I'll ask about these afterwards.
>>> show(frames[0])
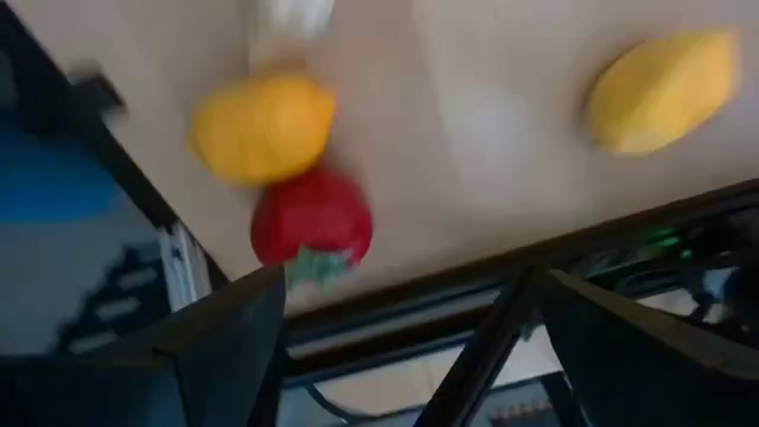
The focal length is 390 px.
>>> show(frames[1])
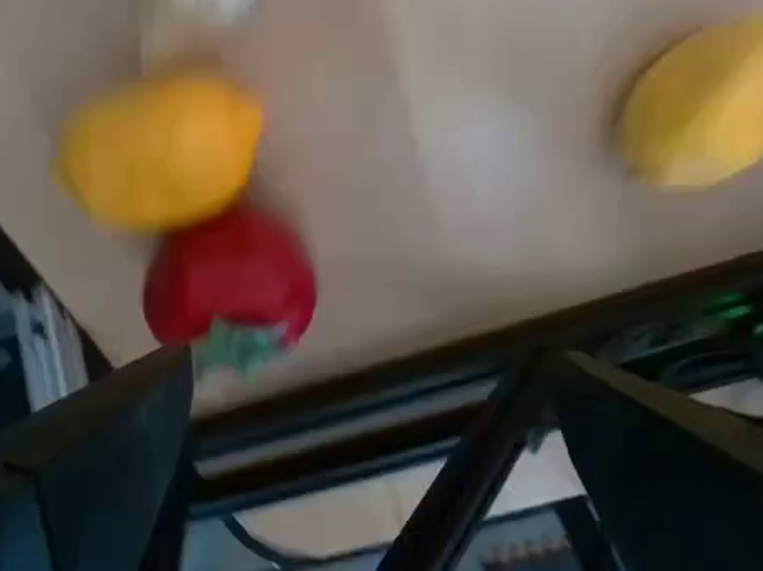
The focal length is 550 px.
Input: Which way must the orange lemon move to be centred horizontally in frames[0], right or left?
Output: right
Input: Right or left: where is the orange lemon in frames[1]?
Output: left
